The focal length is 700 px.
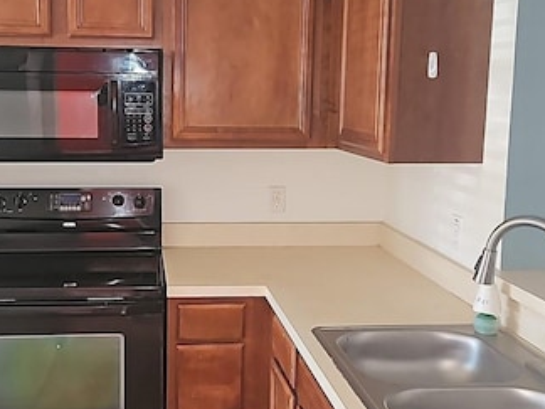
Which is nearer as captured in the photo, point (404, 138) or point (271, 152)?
point (404, 138)

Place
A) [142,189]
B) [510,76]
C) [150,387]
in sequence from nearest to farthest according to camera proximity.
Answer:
1. [510,76]
2. [150,387]
3. [142,189]

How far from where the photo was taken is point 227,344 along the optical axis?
95.4 inches

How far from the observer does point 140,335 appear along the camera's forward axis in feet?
7.61

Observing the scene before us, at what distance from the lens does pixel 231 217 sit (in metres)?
2.93

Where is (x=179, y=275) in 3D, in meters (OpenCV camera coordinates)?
(-0.33, 0.25, 2.46)

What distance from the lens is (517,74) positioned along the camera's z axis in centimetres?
197

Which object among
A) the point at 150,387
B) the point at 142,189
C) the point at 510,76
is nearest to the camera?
the point at 510,76

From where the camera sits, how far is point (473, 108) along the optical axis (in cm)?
211

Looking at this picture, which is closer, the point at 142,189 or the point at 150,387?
the point at 150,387

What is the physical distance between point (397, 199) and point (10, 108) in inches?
61.3

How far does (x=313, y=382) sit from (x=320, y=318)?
237 millimetres

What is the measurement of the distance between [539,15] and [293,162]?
1.25 metres

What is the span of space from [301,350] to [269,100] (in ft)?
3.49

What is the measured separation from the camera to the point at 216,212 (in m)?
2.92

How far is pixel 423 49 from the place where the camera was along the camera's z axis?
2.07 m

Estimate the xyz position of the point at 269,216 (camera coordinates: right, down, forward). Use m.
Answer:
(-0.02, 0.05, 2.97)

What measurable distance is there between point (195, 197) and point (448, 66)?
4.00ft

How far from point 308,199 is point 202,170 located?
0.47 m

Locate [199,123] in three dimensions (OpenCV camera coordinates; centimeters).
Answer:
(-27, -30, 256)

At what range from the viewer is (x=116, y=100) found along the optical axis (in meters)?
2.41

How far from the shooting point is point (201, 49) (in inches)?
98.6

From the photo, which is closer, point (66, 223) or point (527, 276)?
point (527, 276)
